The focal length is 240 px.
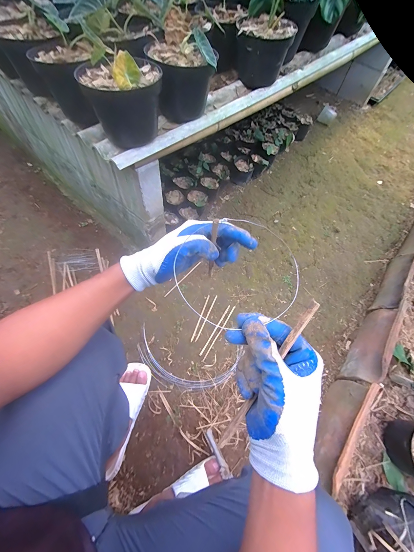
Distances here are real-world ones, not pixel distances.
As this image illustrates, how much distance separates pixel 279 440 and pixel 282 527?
0.267 ft

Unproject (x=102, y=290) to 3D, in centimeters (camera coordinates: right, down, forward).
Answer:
(-14.1, 2.0, 31.9)

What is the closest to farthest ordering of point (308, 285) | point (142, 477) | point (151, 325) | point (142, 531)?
1. point (142, 531)
2. point (142, 477)
3. point (151, 325)
4. point (308, 285)

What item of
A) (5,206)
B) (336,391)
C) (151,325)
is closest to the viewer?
(336,391)

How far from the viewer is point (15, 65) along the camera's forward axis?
0.629m

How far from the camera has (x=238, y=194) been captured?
1.117 m

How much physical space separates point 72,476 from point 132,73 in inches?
27.36

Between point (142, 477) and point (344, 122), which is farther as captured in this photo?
point (344, 122)

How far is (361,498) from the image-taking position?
558 millimetres

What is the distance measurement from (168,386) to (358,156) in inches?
57.56

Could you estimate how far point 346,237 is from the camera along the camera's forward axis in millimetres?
1038

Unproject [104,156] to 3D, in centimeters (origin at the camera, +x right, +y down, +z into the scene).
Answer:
(-24.5, -28.6, 56.8)

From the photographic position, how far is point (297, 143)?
1287 mm

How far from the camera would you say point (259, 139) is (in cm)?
113.4

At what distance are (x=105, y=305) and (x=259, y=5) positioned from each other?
91.6cm

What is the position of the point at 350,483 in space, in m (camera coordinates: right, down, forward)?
(0.350, 0.505, 0.578)

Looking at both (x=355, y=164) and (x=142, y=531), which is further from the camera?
(x=355, y=164)

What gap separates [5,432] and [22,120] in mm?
1088

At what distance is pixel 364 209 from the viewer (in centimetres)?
111.4

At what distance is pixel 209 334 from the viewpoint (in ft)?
2.659

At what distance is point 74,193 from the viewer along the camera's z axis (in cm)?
104.6

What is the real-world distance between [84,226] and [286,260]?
33.53 inches

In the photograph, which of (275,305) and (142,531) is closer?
(142,531)
